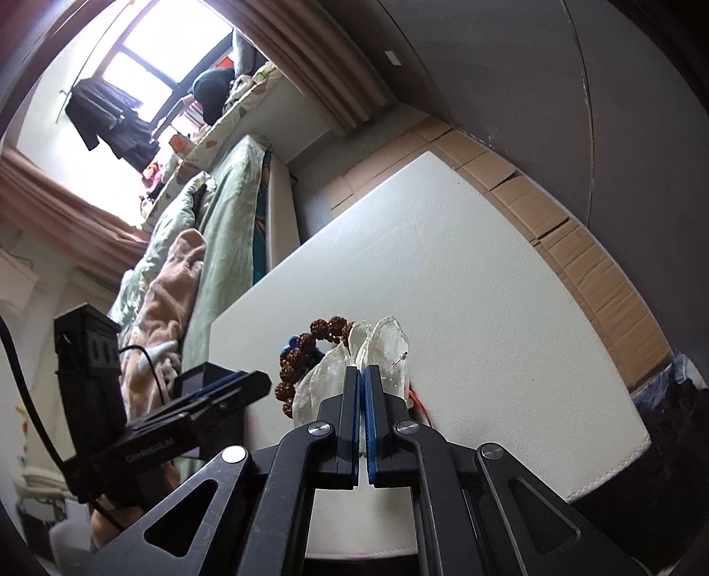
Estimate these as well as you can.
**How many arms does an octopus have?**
An octopus has eight arms.

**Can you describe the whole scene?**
A black gripper is over a pale surface in a room, with a beaded loop and a sheer whitish item near its tips. Behind it are a bed with green bedding, a bright window with curtains, and clothing hanging up. Flattened cardboard lies on the floor beside a dark grey wall.

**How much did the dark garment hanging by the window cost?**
The photo can't tell me what the hanging garment cost.

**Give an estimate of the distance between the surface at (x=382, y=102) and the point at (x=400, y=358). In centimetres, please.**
About 173.0 centimeters

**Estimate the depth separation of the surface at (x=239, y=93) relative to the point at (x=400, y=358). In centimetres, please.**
About 109.1 centimeters

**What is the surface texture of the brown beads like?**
The brown beads have a rough, bumpy surface.

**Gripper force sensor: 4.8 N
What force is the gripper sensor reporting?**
4.8 N

